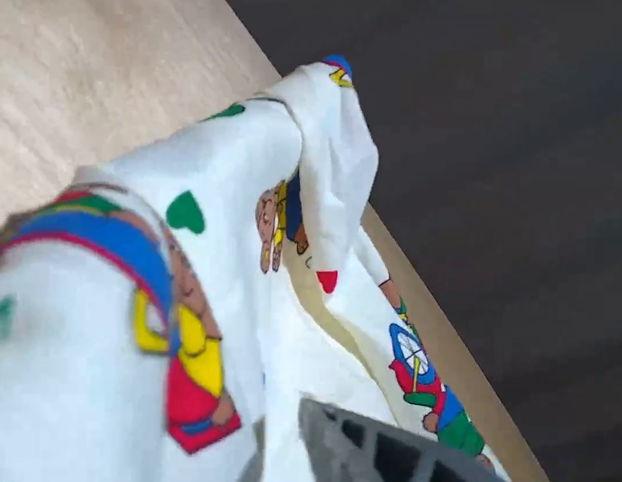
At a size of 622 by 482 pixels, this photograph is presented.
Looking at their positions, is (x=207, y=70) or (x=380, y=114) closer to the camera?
(x=207, y=70)

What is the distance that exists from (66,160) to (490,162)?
2.532 ft

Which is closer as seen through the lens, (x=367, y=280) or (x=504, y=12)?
(x=367, y=280)

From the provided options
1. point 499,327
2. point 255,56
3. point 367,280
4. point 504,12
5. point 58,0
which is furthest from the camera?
point 499,327

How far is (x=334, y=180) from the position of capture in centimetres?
17.3

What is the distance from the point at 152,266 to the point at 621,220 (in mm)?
901

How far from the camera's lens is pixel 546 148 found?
811 millimetres

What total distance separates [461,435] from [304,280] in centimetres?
8.2

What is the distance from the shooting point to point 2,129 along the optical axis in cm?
12.3

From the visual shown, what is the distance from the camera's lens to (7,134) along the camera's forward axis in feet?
0.408

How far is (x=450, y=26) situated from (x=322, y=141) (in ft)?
2.140

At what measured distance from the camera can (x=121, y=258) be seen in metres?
0.087

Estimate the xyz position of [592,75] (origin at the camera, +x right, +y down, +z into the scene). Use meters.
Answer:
(0.369, -0.212, 0.749)

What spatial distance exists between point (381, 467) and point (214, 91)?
0.176 m

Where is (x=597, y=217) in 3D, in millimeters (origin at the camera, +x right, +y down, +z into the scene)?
(420, -34, 854)

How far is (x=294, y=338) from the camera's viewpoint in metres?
0.175

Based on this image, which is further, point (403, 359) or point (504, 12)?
point (504, 12)

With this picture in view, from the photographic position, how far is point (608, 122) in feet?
2.552

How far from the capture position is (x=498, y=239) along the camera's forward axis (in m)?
0.899

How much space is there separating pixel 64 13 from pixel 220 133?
80 mm

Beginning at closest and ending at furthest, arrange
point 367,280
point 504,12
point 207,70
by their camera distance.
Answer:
point 367,280 → point 207,70 → point 504,12

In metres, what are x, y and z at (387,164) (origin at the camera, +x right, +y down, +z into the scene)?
(0.116, -0.114, 0.858)

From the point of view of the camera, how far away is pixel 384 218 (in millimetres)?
905
